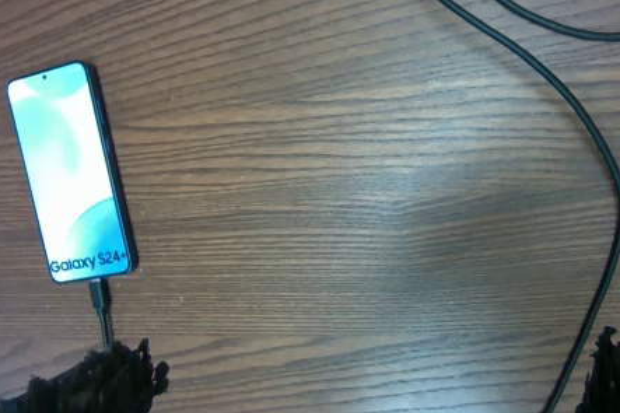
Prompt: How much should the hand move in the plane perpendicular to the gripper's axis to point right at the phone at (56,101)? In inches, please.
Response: left 9.2; up 0.1

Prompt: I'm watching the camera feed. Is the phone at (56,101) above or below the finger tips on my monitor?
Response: above

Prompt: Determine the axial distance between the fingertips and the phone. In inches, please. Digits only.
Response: 10.2

